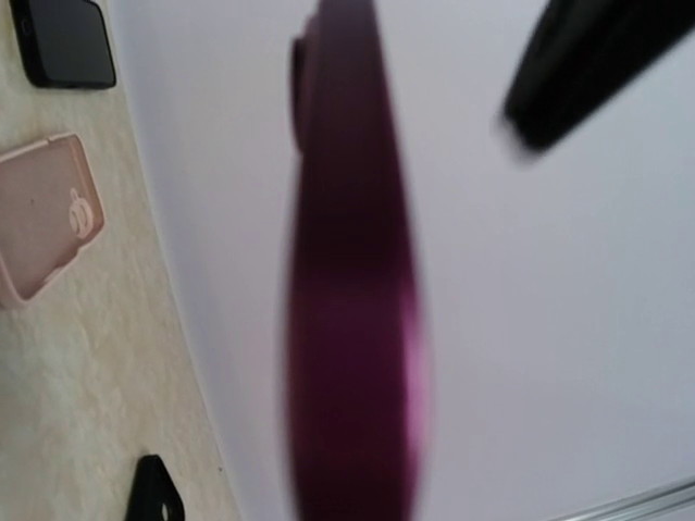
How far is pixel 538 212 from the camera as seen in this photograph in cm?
62.0

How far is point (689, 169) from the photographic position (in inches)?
24.53

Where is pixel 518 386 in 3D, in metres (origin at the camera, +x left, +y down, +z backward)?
(-0.216, 0.160, -0.678)

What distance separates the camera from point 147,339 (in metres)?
0.461

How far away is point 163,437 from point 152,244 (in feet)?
0.618

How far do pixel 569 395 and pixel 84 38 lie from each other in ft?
2.221

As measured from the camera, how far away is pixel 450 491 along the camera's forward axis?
71.2 cm

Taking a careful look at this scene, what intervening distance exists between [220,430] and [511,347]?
1.219 ft

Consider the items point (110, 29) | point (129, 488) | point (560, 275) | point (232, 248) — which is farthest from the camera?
point (560, 275)

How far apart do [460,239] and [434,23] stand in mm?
238

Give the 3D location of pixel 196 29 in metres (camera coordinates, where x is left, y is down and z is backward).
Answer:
(0.155, -0.237, -0.535)

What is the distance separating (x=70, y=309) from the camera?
0.328 metres

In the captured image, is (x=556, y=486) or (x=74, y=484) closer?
(x=74, y=484)

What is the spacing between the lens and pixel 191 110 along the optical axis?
55.6 centimetres

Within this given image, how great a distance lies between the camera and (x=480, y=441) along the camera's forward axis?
27.35 inches

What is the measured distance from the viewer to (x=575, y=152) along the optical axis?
1.987 feet

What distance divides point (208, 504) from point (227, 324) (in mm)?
198

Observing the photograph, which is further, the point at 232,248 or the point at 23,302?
the point at 232,248

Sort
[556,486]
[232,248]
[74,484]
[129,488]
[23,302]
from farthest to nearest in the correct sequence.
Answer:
1. [556,486]
2. [232,248]
3. [129,488]
4. [74,484]
5. [23,302]

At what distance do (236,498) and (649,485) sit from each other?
61.2cm

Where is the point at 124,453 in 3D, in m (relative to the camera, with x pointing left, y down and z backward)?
(0.157, 0.136, -0.363)

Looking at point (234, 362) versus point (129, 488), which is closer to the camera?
point (129, 488)

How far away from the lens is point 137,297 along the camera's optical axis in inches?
18.04
